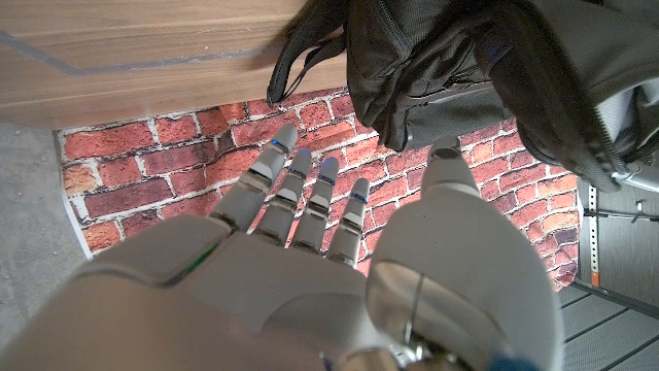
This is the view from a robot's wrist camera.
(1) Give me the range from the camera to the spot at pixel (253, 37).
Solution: roughly 34.0 centimetres
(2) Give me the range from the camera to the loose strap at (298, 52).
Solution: roughly 35.6 centimetres
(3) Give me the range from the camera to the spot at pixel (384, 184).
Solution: roughly 74.7 centimetres
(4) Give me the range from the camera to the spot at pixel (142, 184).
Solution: roughly 59.2 centimetres
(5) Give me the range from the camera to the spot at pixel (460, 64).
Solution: roughly 21.1 centimetres
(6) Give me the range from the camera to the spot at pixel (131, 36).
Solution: roughly 28.3 centimetres
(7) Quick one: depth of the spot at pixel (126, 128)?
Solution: roughly 56.3 centimetres
